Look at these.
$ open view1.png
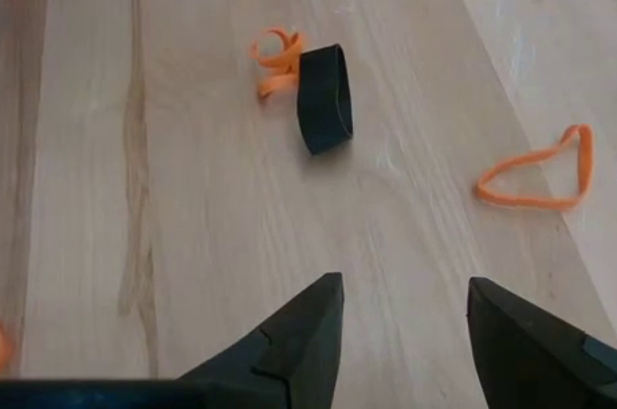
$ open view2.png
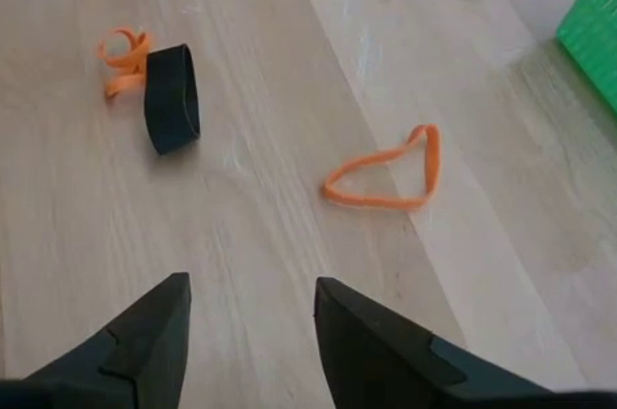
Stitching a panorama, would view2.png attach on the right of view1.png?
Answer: yes
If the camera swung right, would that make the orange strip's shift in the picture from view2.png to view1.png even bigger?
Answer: no
